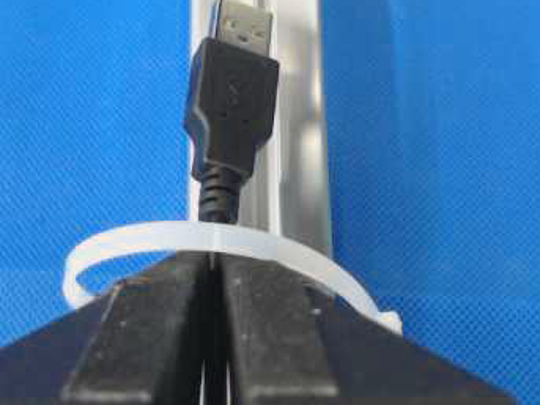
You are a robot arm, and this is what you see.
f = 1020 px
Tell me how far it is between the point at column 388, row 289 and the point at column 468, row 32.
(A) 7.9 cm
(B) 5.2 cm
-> A
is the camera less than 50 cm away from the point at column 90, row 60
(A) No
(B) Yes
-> B
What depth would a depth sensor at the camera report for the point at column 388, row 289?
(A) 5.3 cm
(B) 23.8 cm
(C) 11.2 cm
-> B
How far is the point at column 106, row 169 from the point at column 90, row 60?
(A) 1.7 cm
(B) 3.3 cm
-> B
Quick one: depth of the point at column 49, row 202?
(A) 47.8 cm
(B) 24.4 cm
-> B
